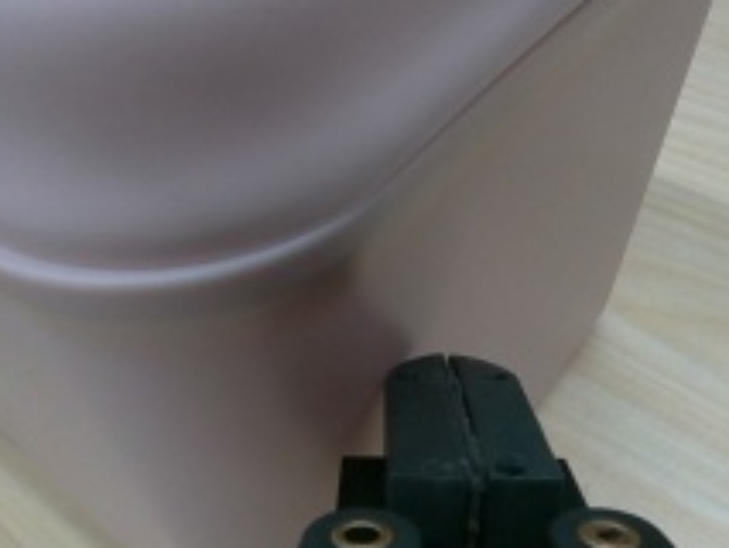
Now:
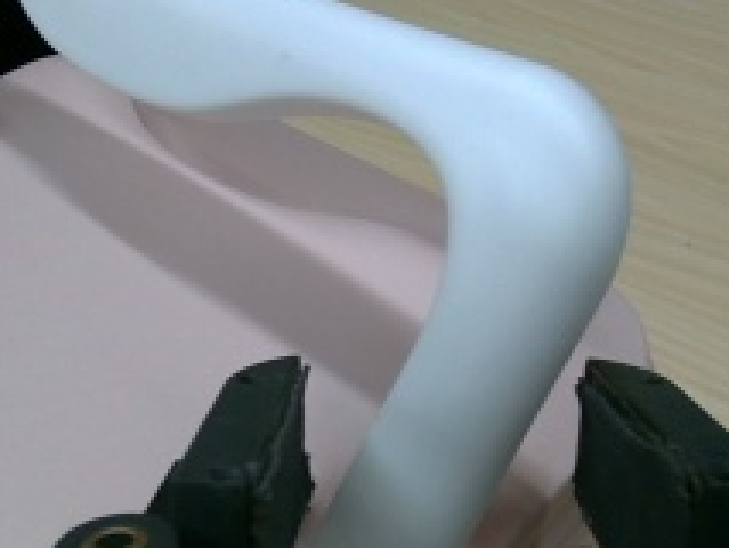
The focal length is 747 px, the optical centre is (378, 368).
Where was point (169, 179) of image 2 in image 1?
out of view
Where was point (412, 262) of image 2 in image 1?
out of view
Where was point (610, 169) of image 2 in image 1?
out of view
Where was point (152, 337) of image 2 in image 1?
out of view
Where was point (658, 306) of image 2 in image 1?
hidden
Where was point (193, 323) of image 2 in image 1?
out of view
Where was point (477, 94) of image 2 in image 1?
out of view
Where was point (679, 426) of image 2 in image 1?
on the gripper
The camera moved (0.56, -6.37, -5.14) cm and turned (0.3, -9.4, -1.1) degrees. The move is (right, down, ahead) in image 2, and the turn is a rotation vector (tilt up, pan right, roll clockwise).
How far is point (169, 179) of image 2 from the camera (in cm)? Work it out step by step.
In image 1: out of view, so can't triangulate
Estimated depth ≈ 18.3 cm
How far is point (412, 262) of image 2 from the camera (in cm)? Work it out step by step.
In image 1: out of view, so can't triangulate
Estimated depth ≈ 15.8 cm
